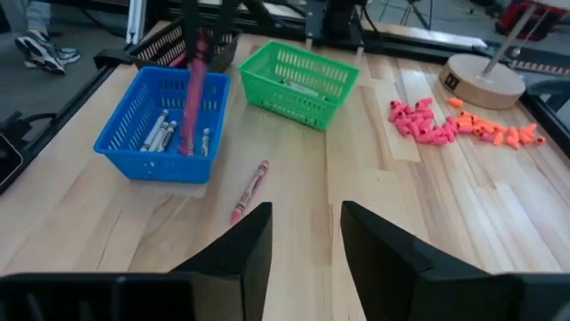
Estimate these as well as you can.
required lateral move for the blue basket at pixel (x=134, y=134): left
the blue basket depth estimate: 13.2 in
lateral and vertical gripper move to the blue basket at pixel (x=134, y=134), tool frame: left 7.3 in, down 1.3 in
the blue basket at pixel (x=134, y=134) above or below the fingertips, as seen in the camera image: above
